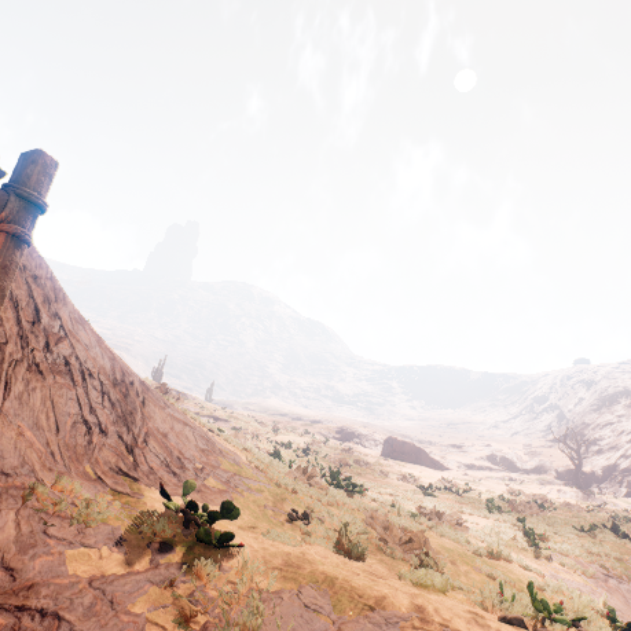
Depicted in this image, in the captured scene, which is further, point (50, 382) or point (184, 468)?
point (184, 468)

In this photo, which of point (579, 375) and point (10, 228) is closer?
point (10, 228)

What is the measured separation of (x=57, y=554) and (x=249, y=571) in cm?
190

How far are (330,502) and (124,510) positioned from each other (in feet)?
17.6

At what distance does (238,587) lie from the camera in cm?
431

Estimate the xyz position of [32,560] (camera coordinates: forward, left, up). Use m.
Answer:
(4.09, 2.69, -2.31)

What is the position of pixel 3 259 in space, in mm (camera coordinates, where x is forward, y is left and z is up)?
(3023, 2264, 406)

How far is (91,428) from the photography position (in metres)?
6.39

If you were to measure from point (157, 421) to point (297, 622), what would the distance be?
4.94m

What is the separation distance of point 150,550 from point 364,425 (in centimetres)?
6566

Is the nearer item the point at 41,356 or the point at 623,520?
the point at 41,356

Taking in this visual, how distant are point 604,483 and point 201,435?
5294 centimetres

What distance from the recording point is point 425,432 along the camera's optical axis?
74.5 meters

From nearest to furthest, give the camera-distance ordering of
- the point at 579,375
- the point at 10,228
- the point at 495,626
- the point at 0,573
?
the point at 10,228 < the point at 0,573 < the point at 495,626 < the point at 579,375

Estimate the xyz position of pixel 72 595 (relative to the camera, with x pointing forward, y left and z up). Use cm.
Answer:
(393, 220, -251)

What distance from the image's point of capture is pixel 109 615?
12.6 feet

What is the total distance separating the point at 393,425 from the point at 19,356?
78809 millimetres

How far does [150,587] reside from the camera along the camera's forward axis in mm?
4244

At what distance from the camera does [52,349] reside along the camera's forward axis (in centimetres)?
659

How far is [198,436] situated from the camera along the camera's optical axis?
9.01 metres

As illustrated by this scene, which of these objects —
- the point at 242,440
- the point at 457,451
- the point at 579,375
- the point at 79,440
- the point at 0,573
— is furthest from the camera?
the point at 579,375

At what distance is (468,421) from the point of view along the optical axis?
8234 cm

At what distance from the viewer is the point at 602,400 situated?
221ft
